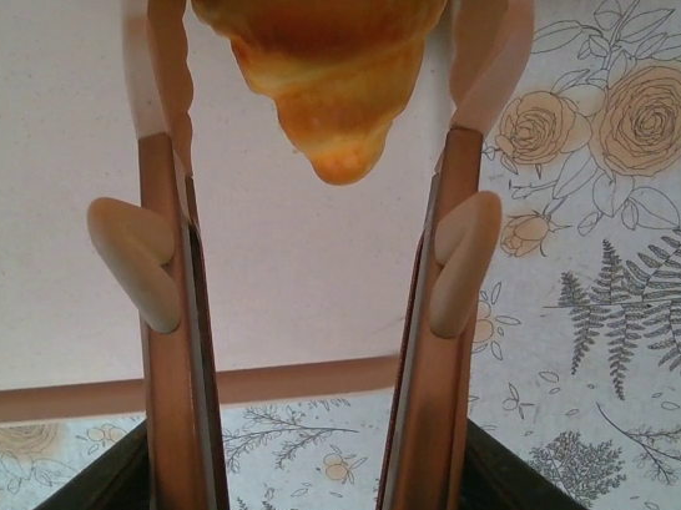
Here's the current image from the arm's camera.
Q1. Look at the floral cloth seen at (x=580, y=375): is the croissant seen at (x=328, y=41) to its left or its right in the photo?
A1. Left.

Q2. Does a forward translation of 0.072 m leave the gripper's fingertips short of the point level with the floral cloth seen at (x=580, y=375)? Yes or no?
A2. Yes.

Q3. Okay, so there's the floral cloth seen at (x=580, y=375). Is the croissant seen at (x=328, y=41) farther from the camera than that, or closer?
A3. Closer.

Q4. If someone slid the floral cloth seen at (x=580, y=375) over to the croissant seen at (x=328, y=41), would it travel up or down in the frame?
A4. Up.

